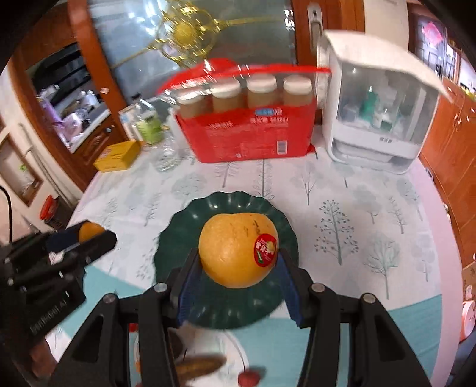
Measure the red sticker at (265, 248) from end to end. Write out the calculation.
Physical size ≈ 2.0 cm
Edges: (264, 267), (267, 233)
Size in pixels = √((267 − 264)² + (267 − 233)²) = 34 px
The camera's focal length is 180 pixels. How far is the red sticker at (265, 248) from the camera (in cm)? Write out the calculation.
Depth = focal length × physical size ÷ size in pixels = 180 × 2.0 ÷ 34 = 10.6 cm
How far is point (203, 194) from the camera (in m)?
0.387
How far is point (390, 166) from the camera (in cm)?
33.0
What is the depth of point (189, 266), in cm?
9.4
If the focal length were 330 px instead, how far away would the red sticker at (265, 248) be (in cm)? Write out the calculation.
Depth = focal length × physical size ÷ size in pixels = 330 × 2.0 ÷ 34 = 19.4 cm
